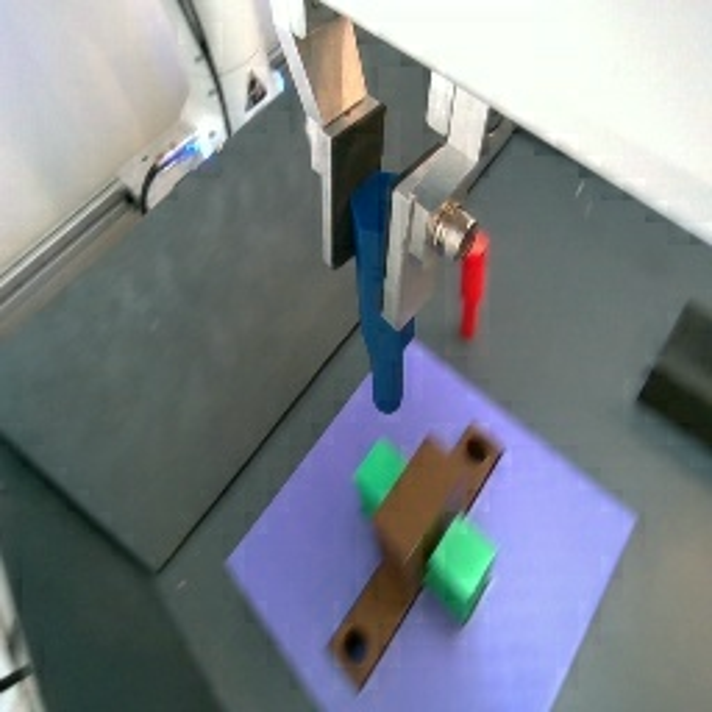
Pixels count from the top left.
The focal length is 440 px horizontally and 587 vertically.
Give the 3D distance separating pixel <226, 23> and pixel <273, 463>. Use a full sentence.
The distance of pixel <226, 23> from pixel <273, 463> is about 39.5cm.
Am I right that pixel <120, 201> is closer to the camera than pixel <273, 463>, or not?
no
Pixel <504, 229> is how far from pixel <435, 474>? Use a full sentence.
From pixel <435, 474> to pixel <504, 229> it is 35.8cm.
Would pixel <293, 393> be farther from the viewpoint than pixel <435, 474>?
yes
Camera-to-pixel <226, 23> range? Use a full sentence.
In camera coordinates, pixel <226, 23> has a depth of 51.8cm.
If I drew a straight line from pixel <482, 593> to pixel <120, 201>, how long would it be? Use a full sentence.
Measured point to point, pixel <482, 593> and pixel <120, 201> are 74.2cm apart.
